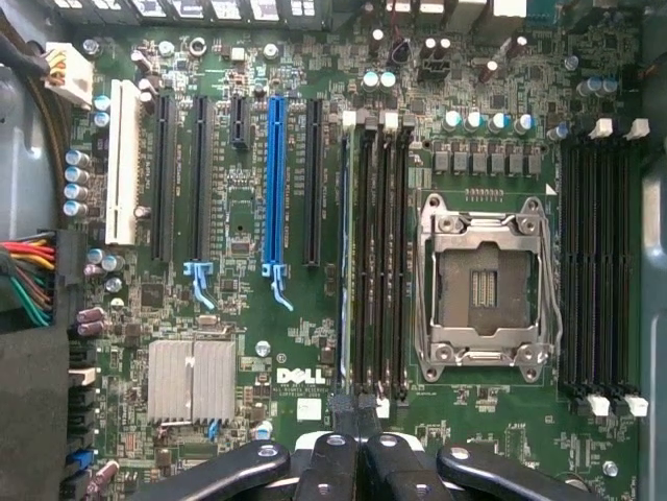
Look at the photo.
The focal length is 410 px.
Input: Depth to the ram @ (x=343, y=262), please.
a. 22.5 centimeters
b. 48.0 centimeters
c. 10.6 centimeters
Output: a
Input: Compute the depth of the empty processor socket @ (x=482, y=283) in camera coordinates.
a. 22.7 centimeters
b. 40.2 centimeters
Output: a
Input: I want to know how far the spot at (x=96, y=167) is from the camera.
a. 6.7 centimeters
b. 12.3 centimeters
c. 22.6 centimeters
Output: c
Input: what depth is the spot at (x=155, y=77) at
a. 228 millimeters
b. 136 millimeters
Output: a
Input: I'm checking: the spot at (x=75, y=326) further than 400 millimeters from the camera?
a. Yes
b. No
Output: b
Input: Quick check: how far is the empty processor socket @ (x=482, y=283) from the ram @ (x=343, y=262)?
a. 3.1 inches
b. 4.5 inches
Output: a
